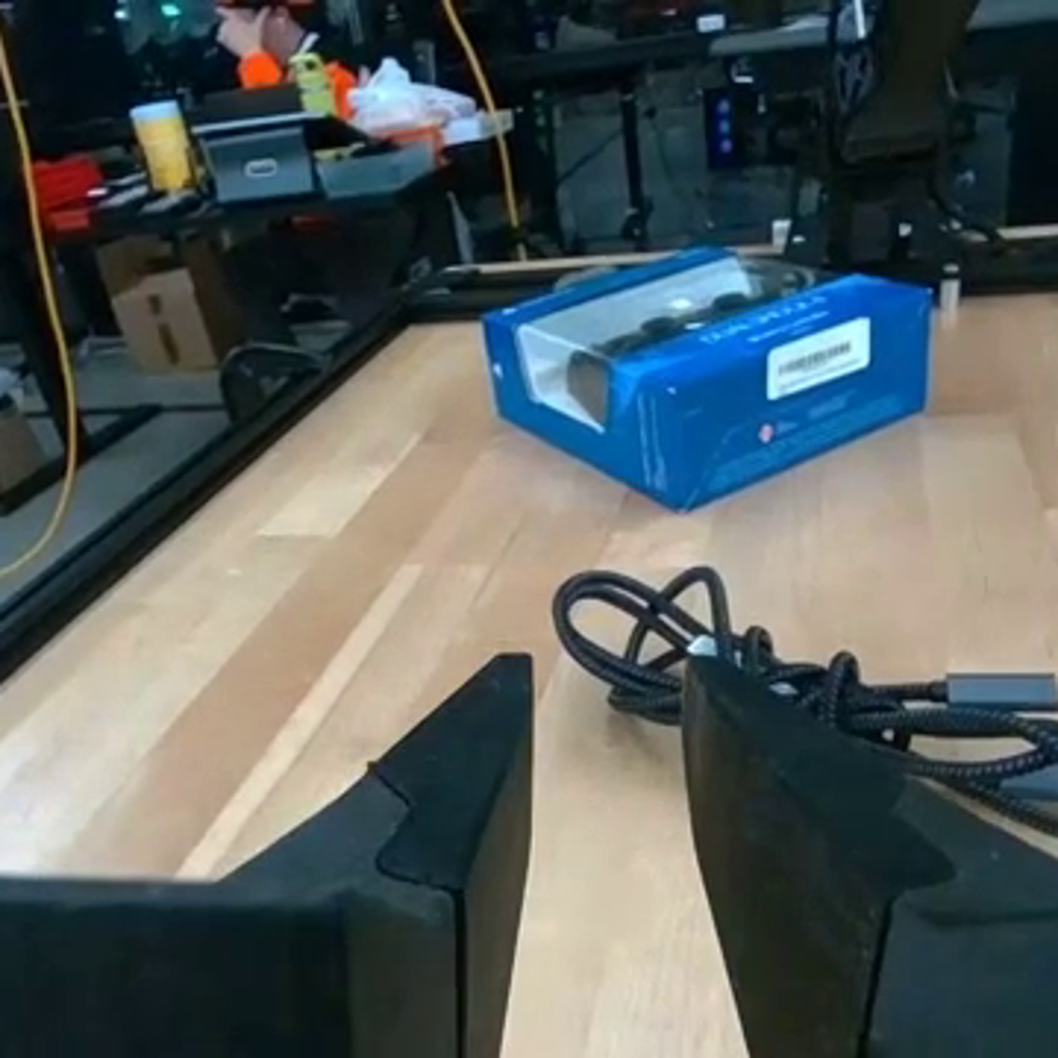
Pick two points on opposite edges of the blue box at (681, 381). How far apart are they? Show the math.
True size ~ 22.6 cm
Edges: (524, 425), (929, 313)
Apparent size = sqrt((929 - 524)**2 + (425 - 313)**2) = 420 px
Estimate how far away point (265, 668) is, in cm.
40.1
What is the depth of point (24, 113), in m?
2.08
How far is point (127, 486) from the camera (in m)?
2.89
